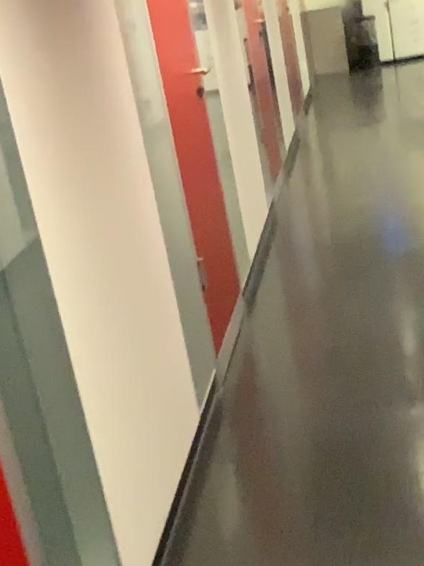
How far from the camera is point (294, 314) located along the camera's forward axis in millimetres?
4994

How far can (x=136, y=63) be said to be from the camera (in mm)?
3754

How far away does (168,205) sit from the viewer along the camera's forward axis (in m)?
3.82

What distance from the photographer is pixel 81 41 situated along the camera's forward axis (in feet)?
9.66

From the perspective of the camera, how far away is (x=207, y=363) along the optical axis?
172 inches

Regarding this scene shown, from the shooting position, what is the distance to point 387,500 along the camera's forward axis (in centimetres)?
317
